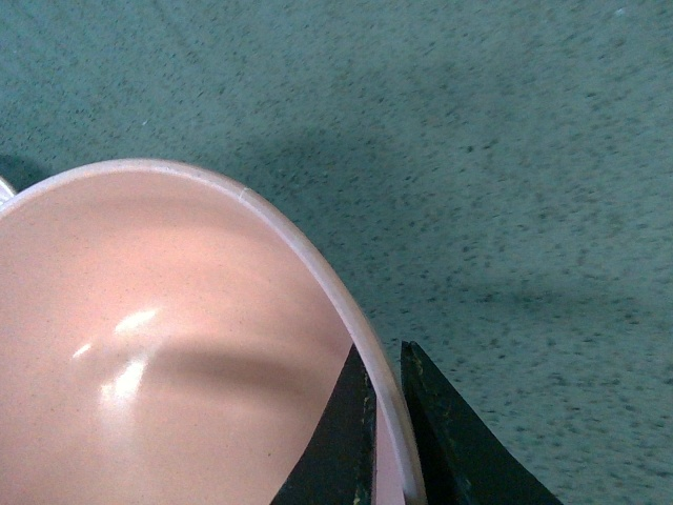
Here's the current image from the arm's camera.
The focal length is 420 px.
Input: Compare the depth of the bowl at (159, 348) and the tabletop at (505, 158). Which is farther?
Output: The tabletop
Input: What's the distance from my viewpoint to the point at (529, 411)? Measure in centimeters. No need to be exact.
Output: 16 centimeters
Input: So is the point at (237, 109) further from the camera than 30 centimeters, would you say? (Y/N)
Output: N
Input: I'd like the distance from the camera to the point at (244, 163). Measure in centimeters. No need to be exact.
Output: 22 centimeters
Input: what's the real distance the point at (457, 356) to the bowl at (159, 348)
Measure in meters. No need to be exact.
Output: 0.11 meters
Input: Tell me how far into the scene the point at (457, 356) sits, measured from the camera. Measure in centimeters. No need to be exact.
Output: 17 centimeters
